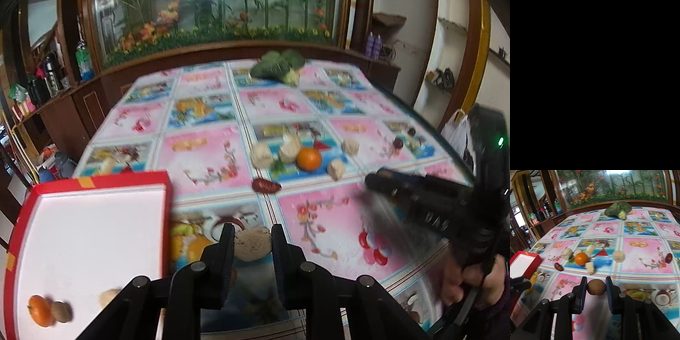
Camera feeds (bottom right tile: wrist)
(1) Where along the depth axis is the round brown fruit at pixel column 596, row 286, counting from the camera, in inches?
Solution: 4.0 inches
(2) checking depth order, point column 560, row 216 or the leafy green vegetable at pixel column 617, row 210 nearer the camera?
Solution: the leafy green vegetable at pixel column 617, row 210
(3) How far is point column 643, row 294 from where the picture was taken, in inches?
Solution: 4.5 inches
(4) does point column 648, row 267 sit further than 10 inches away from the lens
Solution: no
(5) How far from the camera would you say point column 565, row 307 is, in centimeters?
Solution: 5.9 centimeters
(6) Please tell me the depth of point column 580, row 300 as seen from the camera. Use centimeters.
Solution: 7.0 centimeters
